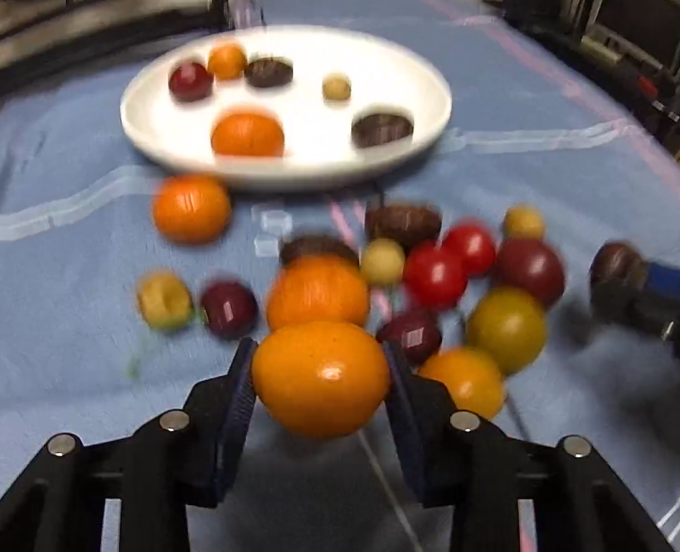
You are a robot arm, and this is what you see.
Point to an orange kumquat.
[319, 378]

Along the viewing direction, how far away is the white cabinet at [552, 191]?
I can't tell, because I don't see any white cabinet.

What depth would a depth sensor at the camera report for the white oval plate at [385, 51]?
Approximately 31.7 centimetres.

